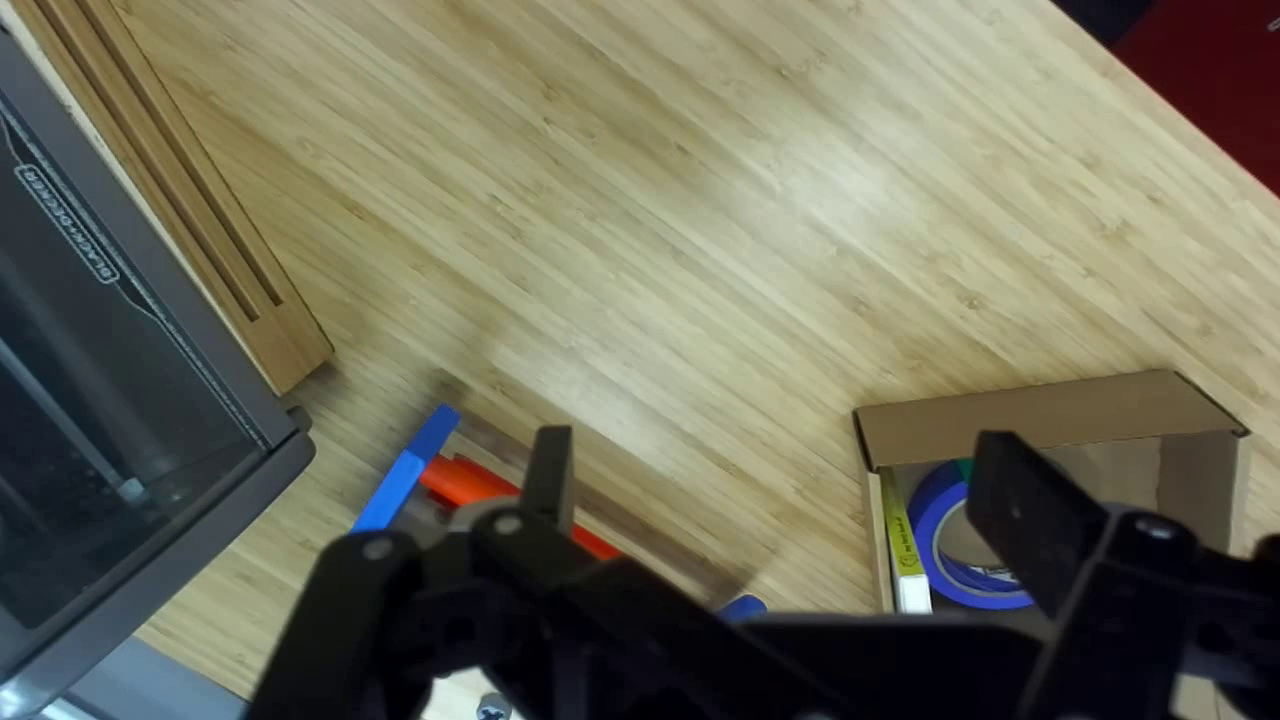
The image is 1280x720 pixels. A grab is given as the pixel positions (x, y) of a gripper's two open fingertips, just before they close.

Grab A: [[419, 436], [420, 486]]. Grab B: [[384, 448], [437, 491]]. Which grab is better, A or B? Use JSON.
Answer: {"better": "B", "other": "too_narrow"}

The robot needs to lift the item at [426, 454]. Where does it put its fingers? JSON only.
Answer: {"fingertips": [[384, 448], [441, 481]]}

